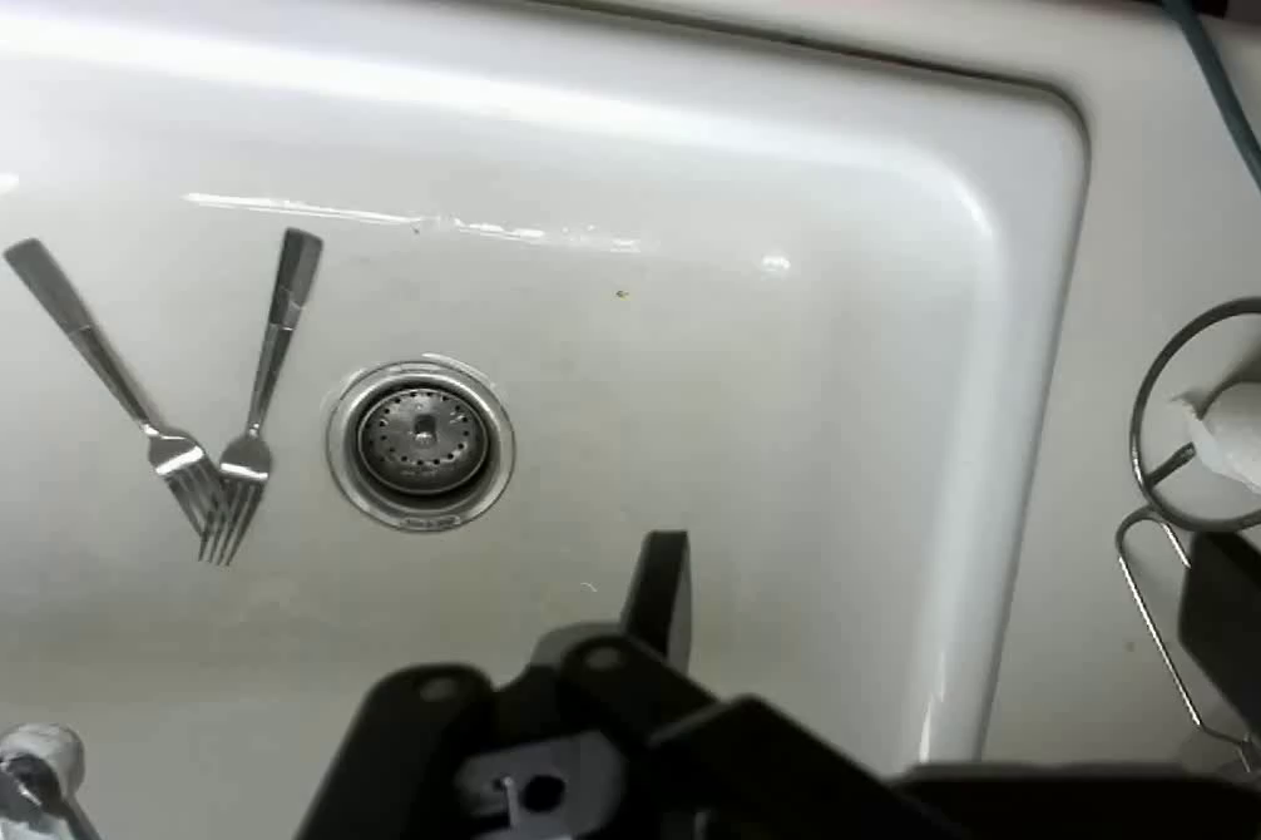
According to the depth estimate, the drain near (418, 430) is 59.8 centimetres from the camera.
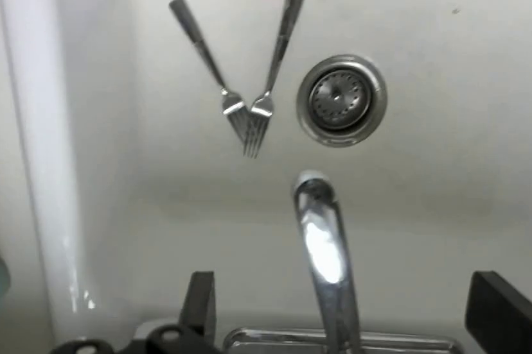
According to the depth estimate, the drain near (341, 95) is 60.4 centimetres from the camera.
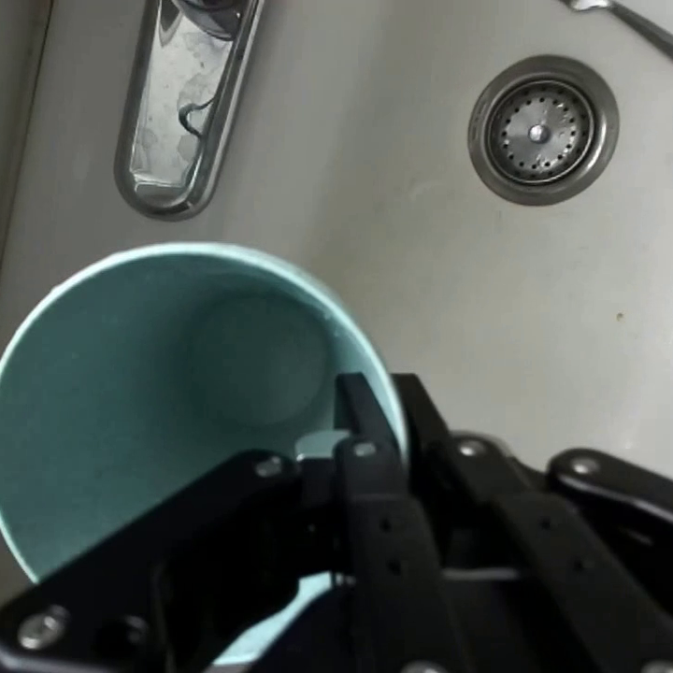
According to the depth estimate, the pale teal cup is 24.1 centimetres from the camera.
